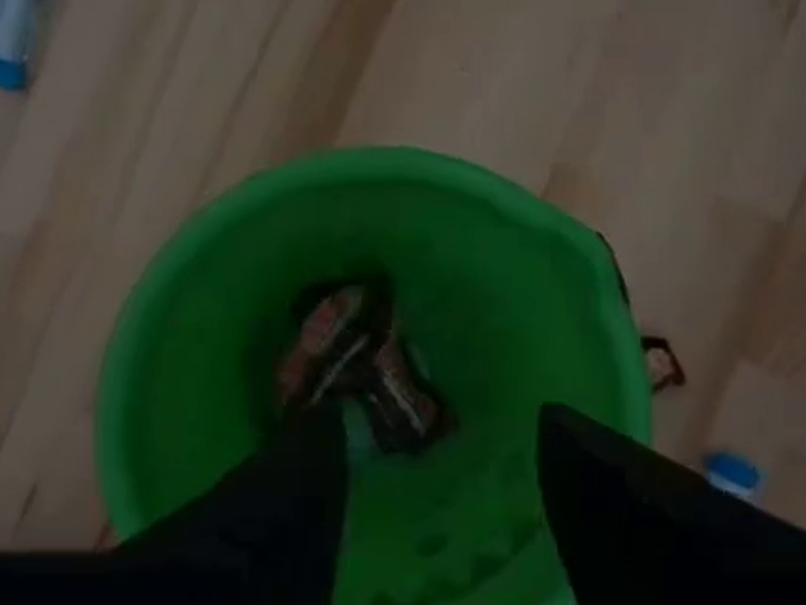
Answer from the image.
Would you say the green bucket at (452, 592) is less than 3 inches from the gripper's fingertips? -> Nope.
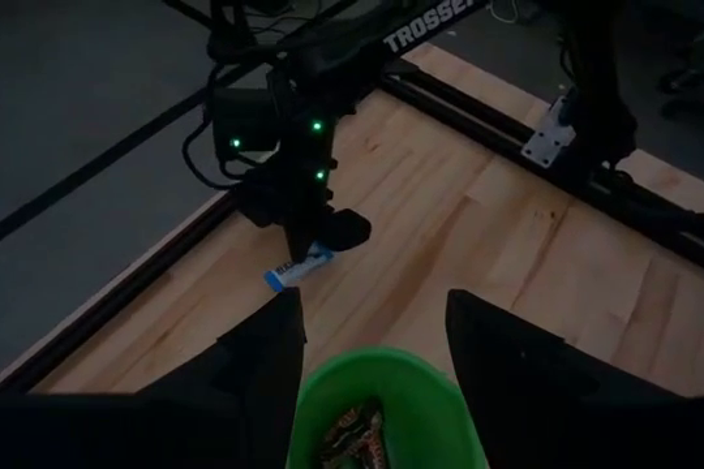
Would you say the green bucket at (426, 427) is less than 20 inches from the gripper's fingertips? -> Yep.
